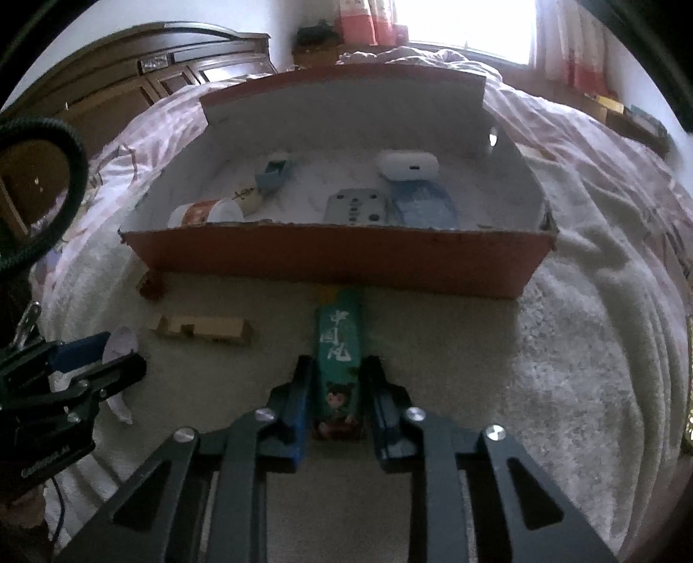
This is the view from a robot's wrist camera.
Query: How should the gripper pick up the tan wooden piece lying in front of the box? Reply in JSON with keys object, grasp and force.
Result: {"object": "tan wooden piece", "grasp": "close the jaws across its narrow width, near the middle", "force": "moderate"}
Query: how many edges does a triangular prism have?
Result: nine edges
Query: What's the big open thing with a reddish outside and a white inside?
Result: It's an open cardboard box with a few small items in it.
Query: how much further back is the flat panel at pixel (356, 207) compared to the cardboard box at pixel (334, 263)
Result: 0.041 m
Query: How far from the camera would you say the long flat packet at pixel (339, 347) is?
Result: 0.121 m
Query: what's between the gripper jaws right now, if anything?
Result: a narrow green packet
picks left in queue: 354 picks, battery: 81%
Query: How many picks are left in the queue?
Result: There are 354 picks left in the queue.
